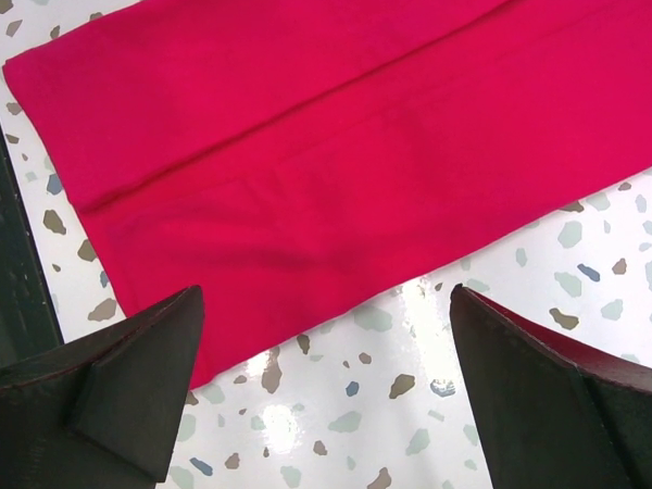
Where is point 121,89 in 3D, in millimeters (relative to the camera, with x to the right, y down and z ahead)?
(-132, -100, 275)

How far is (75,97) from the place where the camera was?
0.898 feet

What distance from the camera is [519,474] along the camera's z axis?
9.6 centimetres

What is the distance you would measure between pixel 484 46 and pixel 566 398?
0.836 feet

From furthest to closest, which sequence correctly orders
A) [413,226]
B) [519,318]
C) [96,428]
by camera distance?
[413,226], [519,318], [96,428]

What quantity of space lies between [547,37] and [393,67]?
10.0 cm

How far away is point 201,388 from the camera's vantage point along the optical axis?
0.885 feet

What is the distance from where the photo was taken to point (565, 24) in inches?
10.60

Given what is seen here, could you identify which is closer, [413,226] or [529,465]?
[529,465]

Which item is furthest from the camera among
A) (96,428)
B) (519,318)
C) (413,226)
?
(413,226)

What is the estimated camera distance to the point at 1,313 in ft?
0.890

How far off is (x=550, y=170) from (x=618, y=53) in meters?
0.086

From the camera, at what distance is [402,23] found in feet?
0.896

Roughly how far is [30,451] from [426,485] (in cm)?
25.6

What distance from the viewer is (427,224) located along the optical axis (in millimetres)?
266

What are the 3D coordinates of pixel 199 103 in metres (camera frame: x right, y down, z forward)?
(-0.081, -0.090, 0.274)

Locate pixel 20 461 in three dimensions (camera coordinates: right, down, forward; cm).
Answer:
(-4.6, 3.2, 6.3)

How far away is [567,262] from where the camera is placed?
10.56 inches

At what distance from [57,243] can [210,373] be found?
13.1 cm

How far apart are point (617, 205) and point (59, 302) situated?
0.364 m

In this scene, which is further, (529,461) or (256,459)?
(256,459)

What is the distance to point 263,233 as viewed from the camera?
267mm

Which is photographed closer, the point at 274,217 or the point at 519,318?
the point at 519,318
